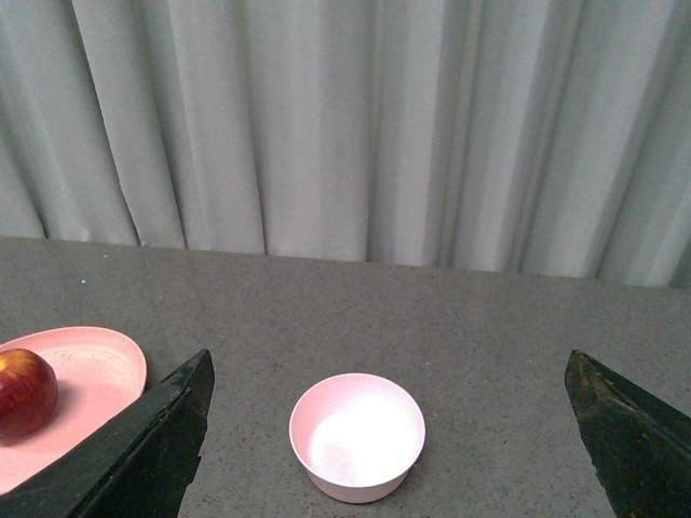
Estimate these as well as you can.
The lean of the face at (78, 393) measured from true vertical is 90°.
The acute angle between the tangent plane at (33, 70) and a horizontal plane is 88°.
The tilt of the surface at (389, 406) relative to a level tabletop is 63°.
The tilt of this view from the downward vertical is 60°.
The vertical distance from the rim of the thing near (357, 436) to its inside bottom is 3.8 cm.
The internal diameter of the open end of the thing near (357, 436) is 11.7 cm.
